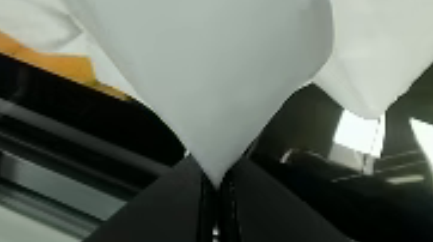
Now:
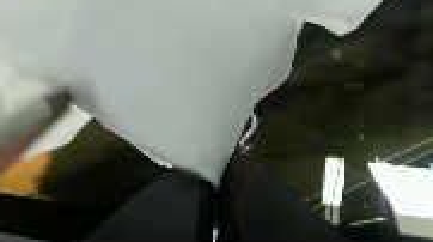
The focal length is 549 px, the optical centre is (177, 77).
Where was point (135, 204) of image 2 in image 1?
on the gripper
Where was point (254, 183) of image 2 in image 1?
on the gripper
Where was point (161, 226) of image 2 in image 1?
on the gripper
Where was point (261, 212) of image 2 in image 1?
on the gripper
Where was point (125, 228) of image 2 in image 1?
on the gripper
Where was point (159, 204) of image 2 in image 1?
on the gripper
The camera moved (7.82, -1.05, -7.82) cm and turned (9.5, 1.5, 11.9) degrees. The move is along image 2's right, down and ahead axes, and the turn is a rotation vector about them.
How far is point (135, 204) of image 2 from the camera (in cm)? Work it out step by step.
In image 1: it moves with the camera, so can't triangulate
Estimated depth ≈ 12.4 cm
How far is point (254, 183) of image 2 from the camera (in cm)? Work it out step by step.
In image 1: it moves with the camera, so can't triangulate
Estimated depth ≈ 14.3 cm
